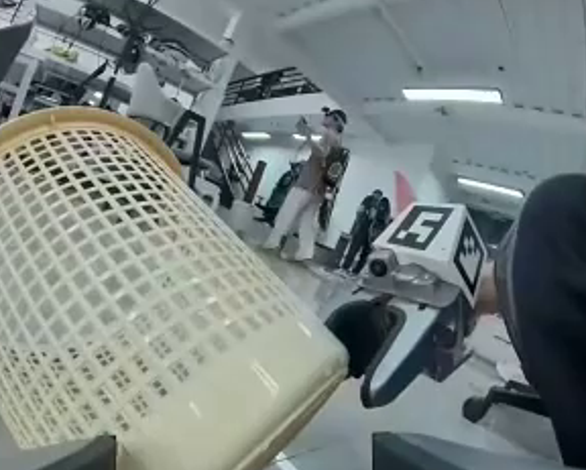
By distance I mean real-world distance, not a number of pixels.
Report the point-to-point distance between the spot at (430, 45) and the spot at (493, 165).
A straight line from the spot at (430, 45) to the spot at (493, 165) would be 9.7 ft long.
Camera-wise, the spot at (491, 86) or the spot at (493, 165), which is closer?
Depth-wise, of the spot at (491, 86) and the spot at (493, 165), the nearer is the spot at (491, 86).
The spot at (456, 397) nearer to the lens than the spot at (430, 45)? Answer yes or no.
yes
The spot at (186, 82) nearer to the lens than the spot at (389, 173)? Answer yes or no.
yes
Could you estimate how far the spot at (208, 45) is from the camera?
In this image, the depth of the spot at (208, 45) is roughly 9.9 ft.
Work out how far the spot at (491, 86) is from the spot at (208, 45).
The real-world distance between the spot at (491, 86) and the spot at (208, 45) is approximately 10.8 ft.
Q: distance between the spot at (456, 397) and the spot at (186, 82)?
Taking depth into account, the spot at (456, 397) and the spot at (186, 82) are 11.3 ft apart.
